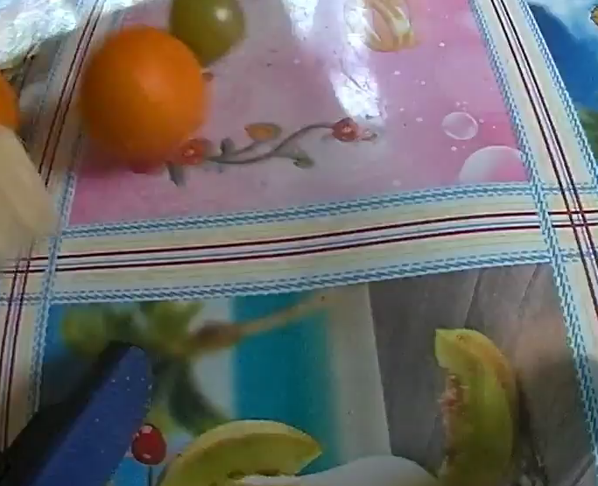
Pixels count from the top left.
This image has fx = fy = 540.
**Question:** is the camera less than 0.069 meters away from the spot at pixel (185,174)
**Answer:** no

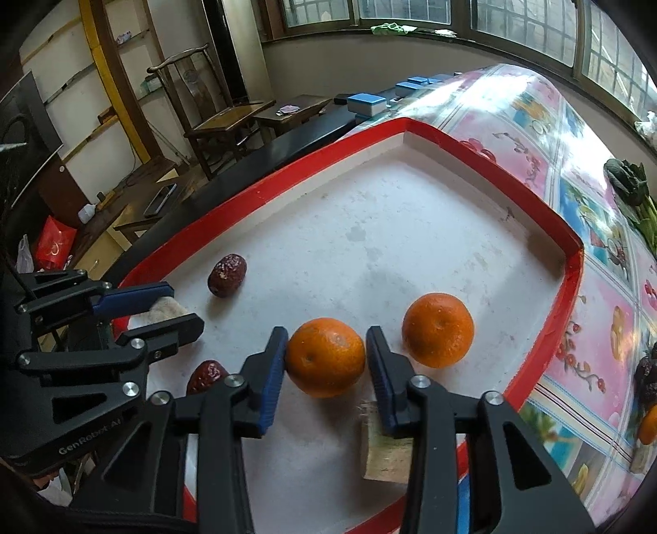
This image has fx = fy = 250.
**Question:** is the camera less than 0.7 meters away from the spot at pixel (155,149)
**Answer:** no

